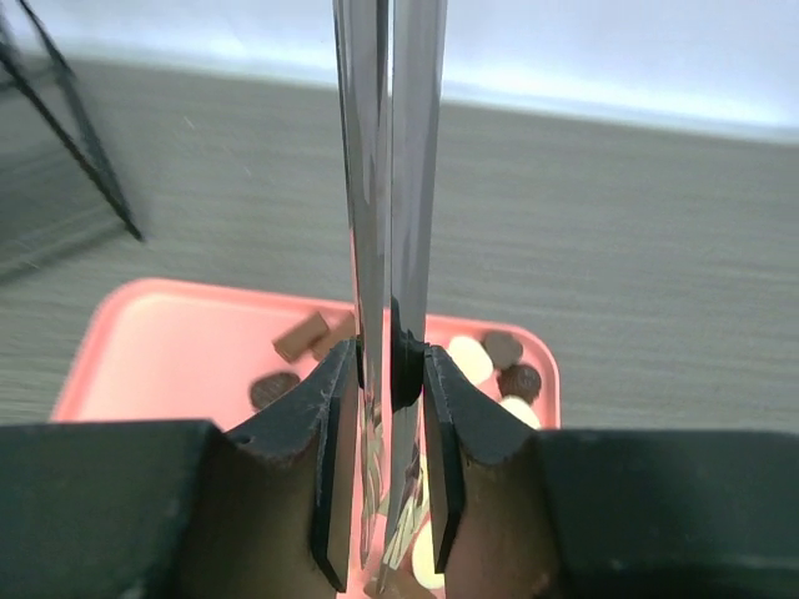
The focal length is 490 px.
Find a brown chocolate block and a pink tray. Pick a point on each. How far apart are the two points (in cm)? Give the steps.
Brown chocolate block: pixel (295, 342), depth ≈ 31.1 cm
Pink tray: pixel (170, 348), depth ≈ 32.1 cm
Difference across the image ≈ 8.5 cm
Depth difference = 32.1 - 31.1 = 1.0 cm
Distance = √(difference across the image² + depth difference²) = √(8.5² + 1.0²) = 8.6 cm
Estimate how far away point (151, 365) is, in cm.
31.5
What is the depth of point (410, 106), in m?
0.091
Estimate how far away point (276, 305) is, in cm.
33.5
